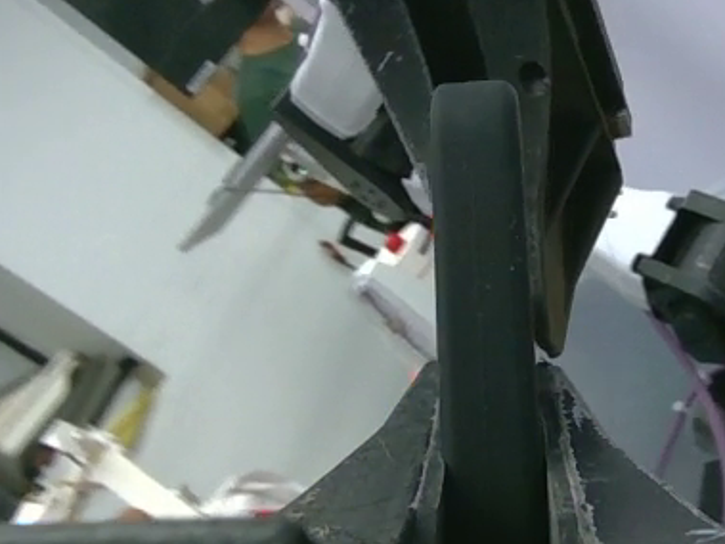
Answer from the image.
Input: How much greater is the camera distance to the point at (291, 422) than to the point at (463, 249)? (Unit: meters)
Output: 2.67 metres.
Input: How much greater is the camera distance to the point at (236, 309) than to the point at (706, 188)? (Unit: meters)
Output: 2.06 metres.
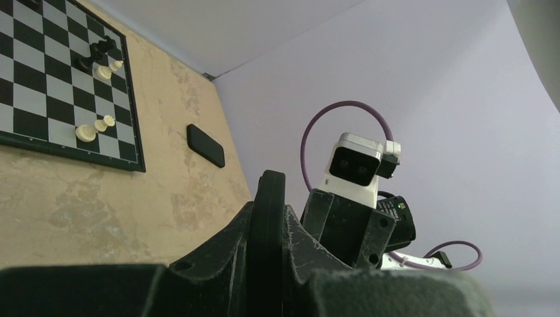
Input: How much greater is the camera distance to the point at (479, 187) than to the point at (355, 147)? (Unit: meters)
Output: 0.52 metres.
